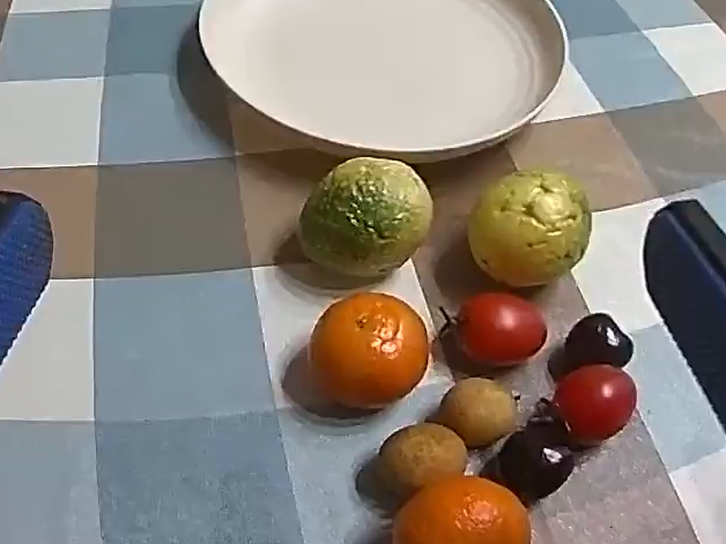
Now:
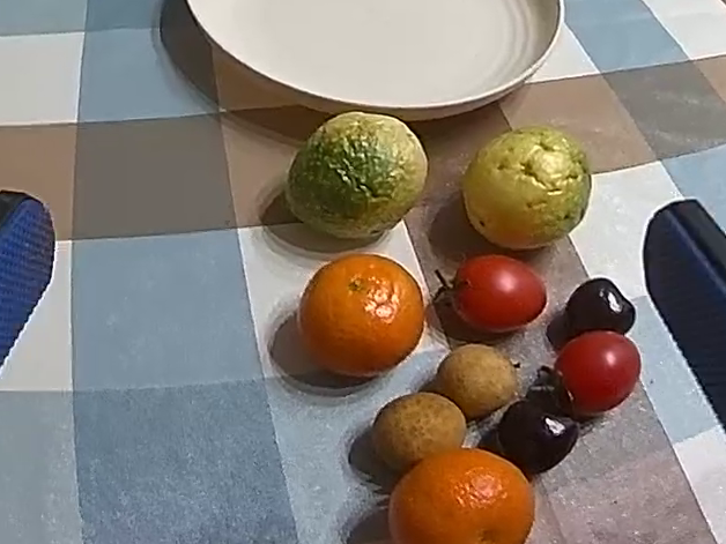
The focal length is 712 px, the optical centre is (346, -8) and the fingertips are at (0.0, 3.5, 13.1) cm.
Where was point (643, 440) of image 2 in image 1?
[639, 468]
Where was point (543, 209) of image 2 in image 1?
[544, 249]
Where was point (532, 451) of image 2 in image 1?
[530, 478]
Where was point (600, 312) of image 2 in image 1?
[598, 346]
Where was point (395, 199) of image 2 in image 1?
[402, 240]
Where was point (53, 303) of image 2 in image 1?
[73, 333]
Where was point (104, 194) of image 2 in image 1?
[124, 234]
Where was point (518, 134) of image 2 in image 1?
[520, 176]
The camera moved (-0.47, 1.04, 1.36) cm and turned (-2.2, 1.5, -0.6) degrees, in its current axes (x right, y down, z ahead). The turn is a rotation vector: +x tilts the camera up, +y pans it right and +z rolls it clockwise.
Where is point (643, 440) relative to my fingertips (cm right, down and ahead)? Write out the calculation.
In image 1: (639, 468)
Lens distortion: too large to triangulate
Depth ≈ 22.0 cm
Right of the camera ≈ 11.7 cm
Down from the camera ≈ 17.6 cm
Offset = (right, down, depth) - fingertips = (11.7, 17.6, 22.0) - (0.0, 3.5, 13.1) = (11.7, 14.1, 8.9) cm
Between the fingers? no
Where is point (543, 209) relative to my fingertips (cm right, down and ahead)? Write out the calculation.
In image 1: (544, 249)
Lens distortion: too large to triangulate
Depth ≈ 27.0 cm
Right of the camera ≈ 8.0 cm
Down from the camera ≈ 8.8 cm
Offset = (right, down, depth) - fingertips = (8.0, 8.8, 27.0) - (0.0, 3.5, 13.1) = (8.0, 5.3, 13.9) cm
Between the fingers? no
